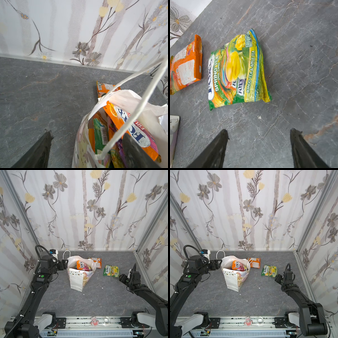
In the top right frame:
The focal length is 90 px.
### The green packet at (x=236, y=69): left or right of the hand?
left

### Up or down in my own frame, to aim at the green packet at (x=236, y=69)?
up

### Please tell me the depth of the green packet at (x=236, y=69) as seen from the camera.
6.4 inches

